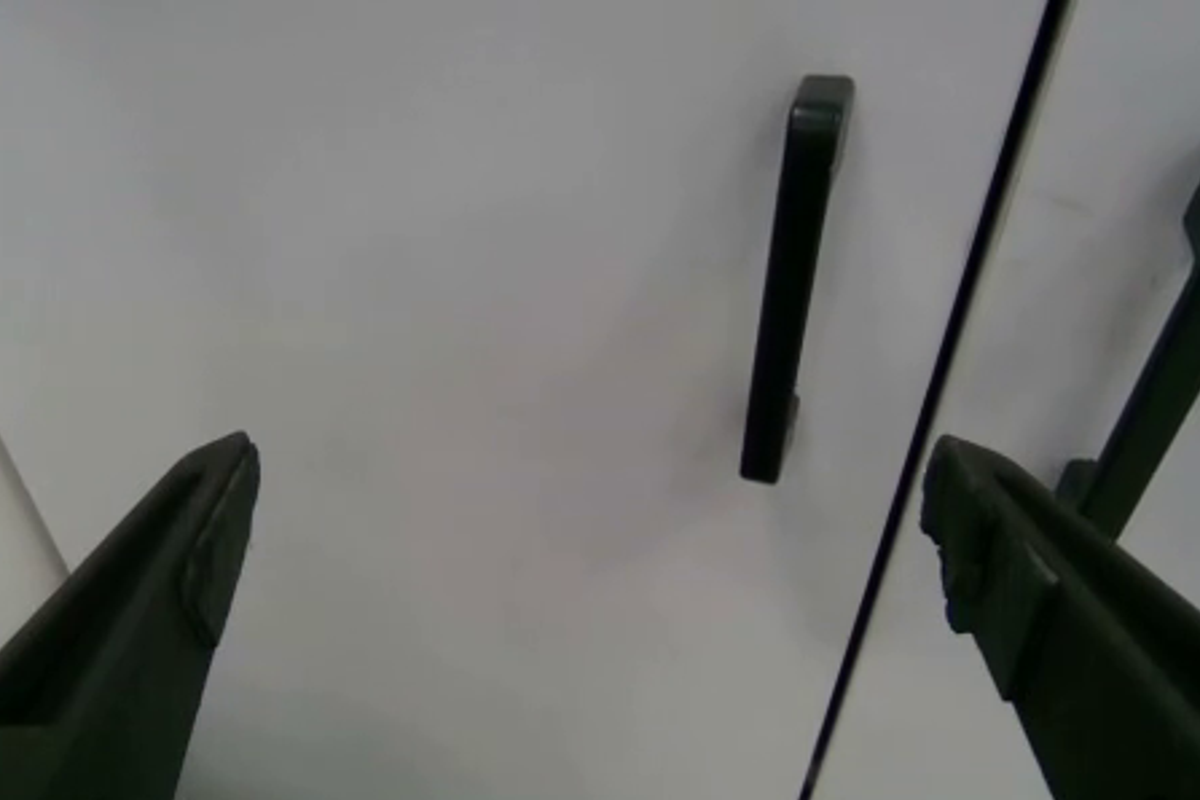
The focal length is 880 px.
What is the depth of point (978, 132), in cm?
18.8
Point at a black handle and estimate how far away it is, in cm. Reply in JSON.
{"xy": [817, 124], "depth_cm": 17.7}
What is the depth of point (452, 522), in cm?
33.1
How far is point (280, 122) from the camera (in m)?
0.252
